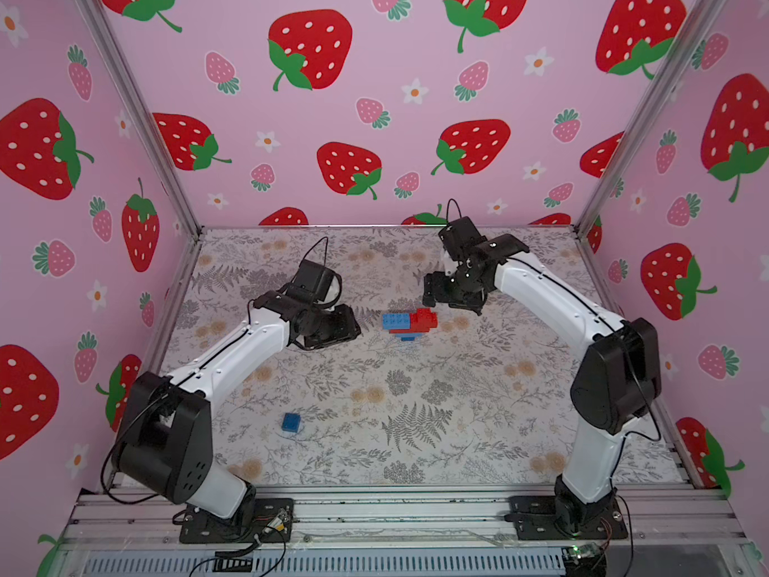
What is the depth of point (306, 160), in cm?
109.8
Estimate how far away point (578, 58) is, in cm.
90.1
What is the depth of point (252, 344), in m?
0.544
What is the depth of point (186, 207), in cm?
118.3
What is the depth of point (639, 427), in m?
0.862
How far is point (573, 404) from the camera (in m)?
0.547
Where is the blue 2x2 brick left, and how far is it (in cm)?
(291, 421), 85.8 cm
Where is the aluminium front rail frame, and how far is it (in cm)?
(522, 530), 73.9 cm
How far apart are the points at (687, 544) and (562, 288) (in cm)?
58.6
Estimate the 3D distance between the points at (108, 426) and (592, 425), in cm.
91.8
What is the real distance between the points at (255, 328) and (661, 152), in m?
0.988
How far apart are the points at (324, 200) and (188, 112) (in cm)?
41.2
